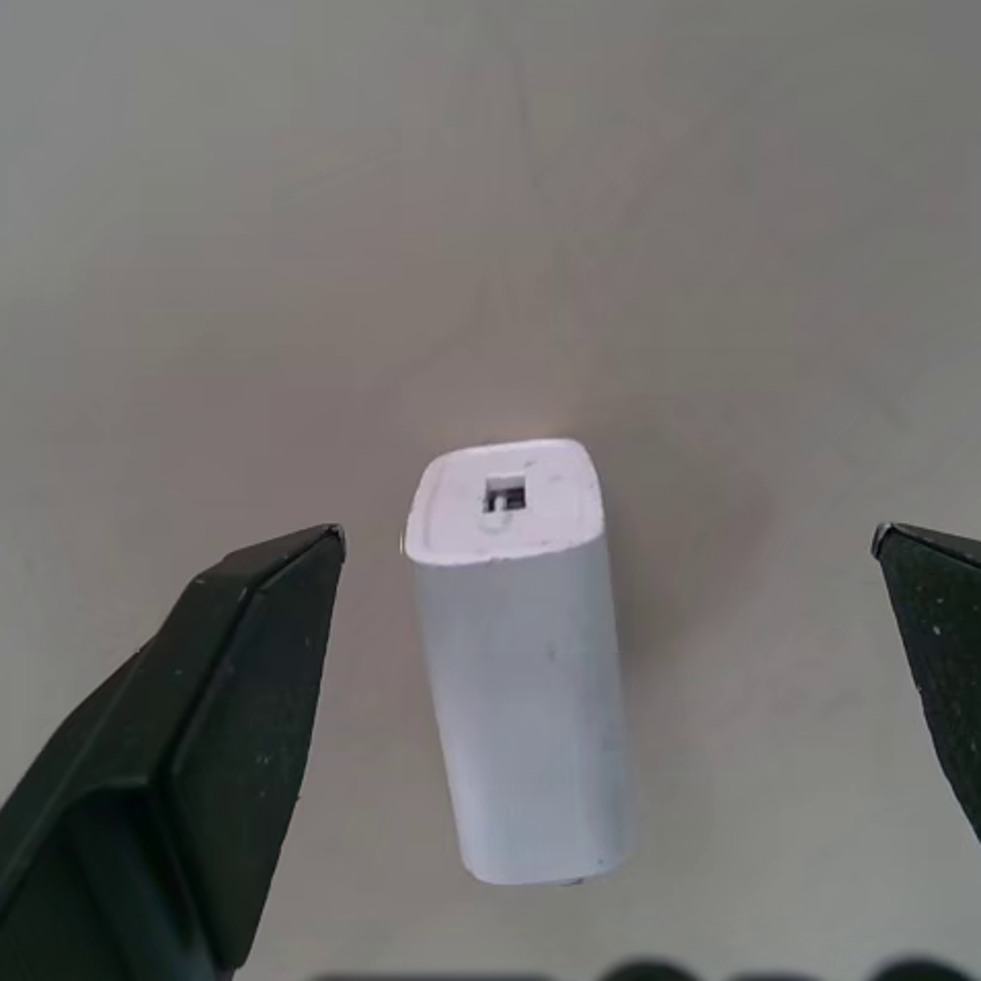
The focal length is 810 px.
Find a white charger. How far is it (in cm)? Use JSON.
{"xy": [516, 657], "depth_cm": 10.1}
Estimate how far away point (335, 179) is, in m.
0.108
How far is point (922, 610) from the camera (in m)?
0.094
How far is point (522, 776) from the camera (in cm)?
10.7
